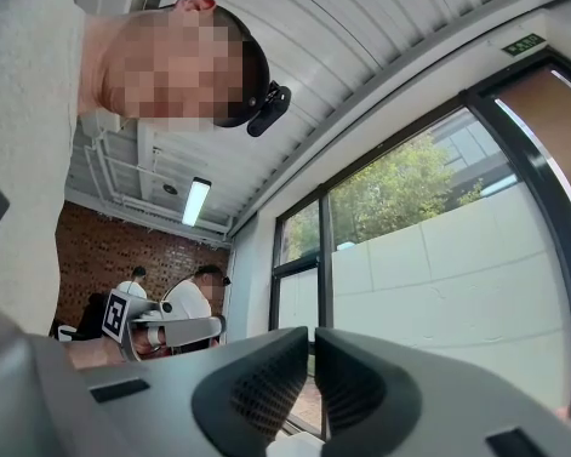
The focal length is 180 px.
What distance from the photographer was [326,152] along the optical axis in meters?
1.524

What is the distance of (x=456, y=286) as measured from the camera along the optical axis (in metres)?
0.691

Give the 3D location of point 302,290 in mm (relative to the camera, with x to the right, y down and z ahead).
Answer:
(165, 625, 1774)

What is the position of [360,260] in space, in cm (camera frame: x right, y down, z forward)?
(57.7, 24.2, 131.6)

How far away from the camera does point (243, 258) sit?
2.638 metres

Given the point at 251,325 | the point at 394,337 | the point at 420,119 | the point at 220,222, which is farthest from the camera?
the point at 220,222

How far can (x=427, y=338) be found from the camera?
0.725m

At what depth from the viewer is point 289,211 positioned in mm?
2391

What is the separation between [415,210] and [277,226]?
1.804 meters

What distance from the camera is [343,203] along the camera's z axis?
1673 mm

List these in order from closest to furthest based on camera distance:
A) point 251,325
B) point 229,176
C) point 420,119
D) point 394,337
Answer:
point 394,337
point 420,119
point 251,325
point 229,176

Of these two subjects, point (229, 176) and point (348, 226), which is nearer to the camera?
point (348, 226)

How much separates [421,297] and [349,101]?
152.4 cm

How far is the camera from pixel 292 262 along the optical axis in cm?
195.6

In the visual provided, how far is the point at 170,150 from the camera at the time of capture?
1954 mm

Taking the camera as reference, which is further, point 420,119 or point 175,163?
point 175,163

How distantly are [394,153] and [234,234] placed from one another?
292.7 cm

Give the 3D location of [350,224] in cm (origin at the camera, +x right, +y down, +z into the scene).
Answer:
(56.5, -3.5, 151.4)

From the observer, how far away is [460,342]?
22.54 inches

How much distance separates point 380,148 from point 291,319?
1.853m

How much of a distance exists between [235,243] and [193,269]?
0.900 m

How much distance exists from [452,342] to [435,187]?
3.065 ft

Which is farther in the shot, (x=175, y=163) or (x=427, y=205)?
(x=175, y=163)
